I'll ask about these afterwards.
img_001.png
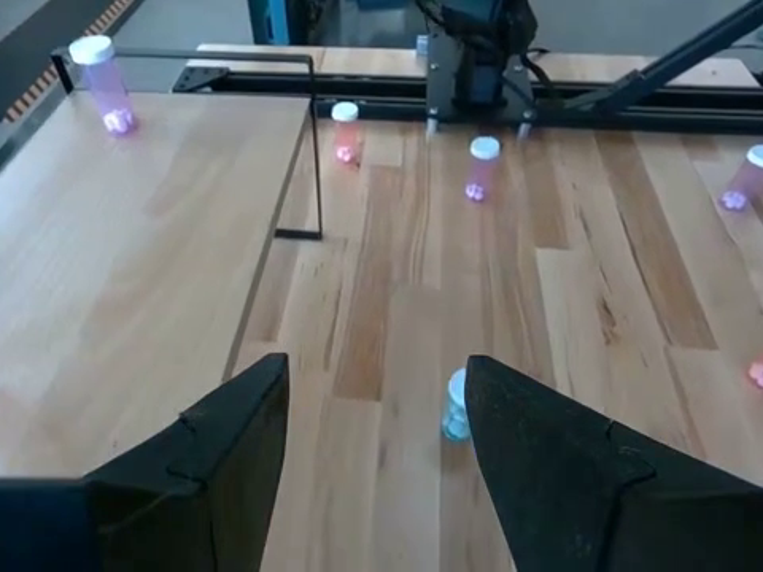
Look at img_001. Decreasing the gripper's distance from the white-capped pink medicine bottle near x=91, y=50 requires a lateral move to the left.
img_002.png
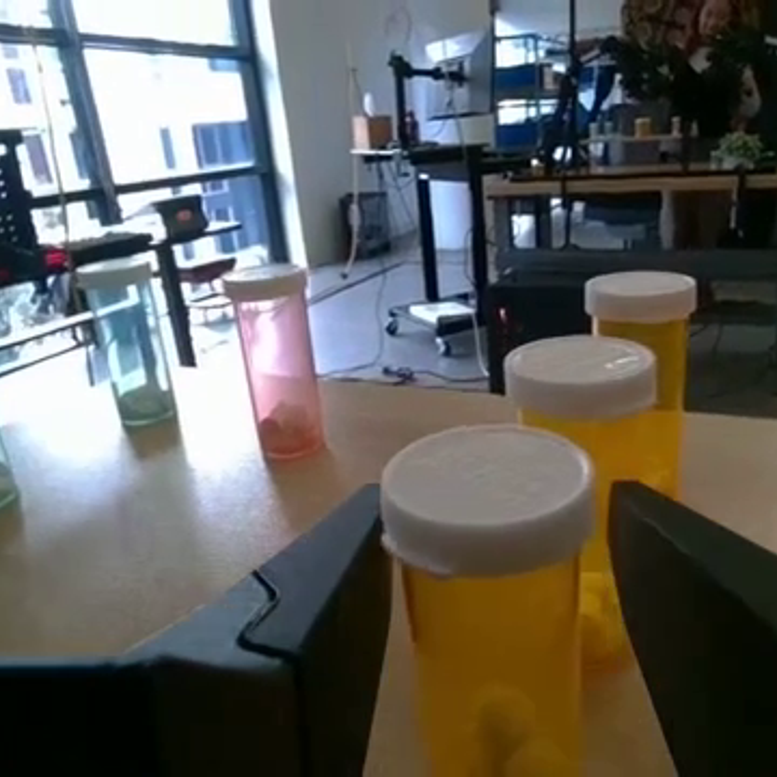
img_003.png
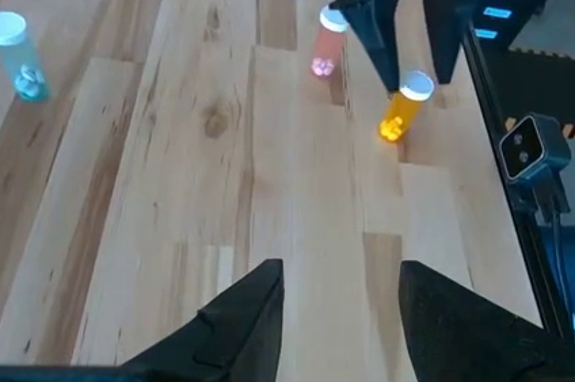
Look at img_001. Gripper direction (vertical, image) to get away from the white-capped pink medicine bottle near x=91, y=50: down.
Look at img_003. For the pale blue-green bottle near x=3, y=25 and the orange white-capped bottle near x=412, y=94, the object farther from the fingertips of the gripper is the pale blue-green bottle.
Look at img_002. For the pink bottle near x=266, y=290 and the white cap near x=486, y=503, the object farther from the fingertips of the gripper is the pink bottle.
